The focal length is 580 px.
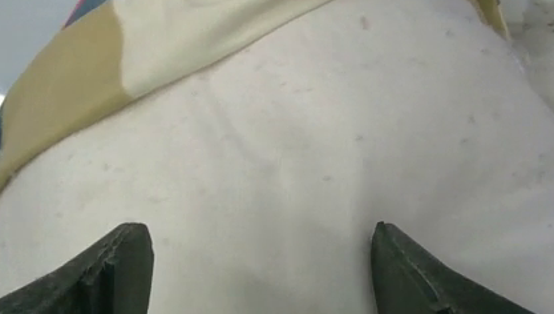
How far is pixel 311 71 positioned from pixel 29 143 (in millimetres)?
127

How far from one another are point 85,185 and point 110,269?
0.110 metres

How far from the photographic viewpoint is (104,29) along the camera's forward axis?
226 mm

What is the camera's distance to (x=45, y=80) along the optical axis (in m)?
0.245

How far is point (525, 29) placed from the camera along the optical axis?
0.360m

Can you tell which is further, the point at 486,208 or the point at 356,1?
the point at 356,1

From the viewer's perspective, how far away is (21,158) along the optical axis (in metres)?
0.241

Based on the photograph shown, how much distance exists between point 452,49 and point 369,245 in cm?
7.0

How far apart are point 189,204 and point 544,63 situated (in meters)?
0.257

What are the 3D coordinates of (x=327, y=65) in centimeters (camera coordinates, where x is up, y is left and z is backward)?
(2.9, -1.6, -18.3)

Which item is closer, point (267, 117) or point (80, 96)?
point (267, 117)

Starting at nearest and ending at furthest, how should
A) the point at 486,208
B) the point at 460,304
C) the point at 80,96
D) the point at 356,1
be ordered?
the point at 460,304 < the point at 486,208 < the point at 356,1 < the point at 80,96

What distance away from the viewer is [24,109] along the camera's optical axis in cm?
25.1

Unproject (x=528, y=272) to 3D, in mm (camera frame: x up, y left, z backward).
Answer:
(-32, -70, -160)

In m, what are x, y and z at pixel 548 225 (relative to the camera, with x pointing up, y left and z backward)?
(-0.020, -0.078, -0.165)

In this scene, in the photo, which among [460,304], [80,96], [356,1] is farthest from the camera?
[80,96]

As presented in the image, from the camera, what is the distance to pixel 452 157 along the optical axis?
0.169 metres

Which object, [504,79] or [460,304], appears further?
[504,79]

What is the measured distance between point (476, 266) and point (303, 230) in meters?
0.050

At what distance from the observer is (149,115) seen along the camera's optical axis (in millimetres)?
208

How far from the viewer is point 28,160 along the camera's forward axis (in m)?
0.241

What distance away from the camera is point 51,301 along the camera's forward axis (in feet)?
0.300

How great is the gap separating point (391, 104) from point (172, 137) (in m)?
0.076
